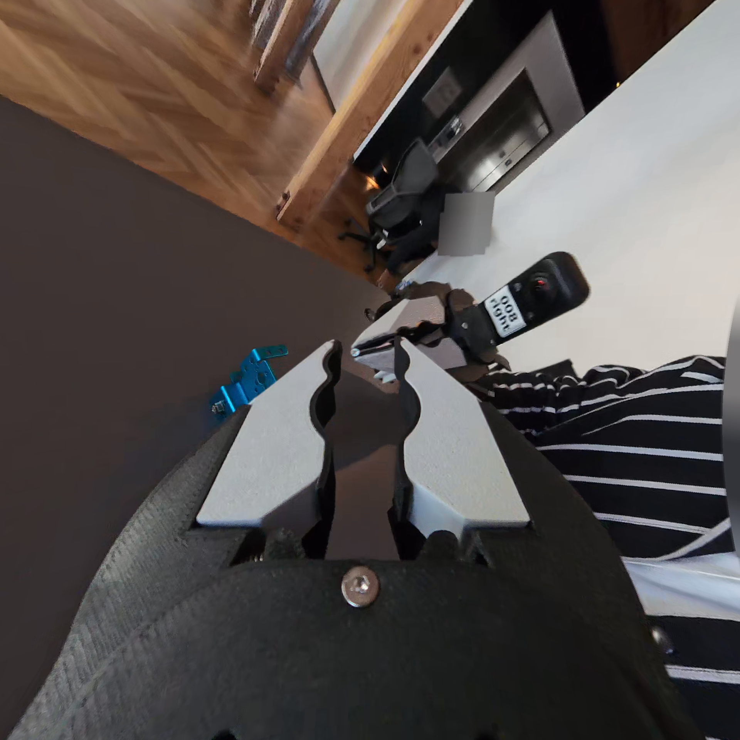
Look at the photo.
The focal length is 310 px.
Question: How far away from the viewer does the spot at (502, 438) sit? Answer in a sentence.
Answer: The z-distance from the camera to the spot at (502, 438) is 0.08 m.

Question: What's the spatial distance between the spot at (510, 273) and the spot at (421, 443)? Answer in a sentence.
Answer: Going straight from the spot at (510, 273) to the spot at (421, 443) covers 2.77 m.

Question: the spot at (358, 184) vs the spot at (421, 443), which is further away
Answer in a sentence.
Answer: Of the spot at (358, 184) and the spot at (421, 443), the one sitting further away is the spot at (358, 184).

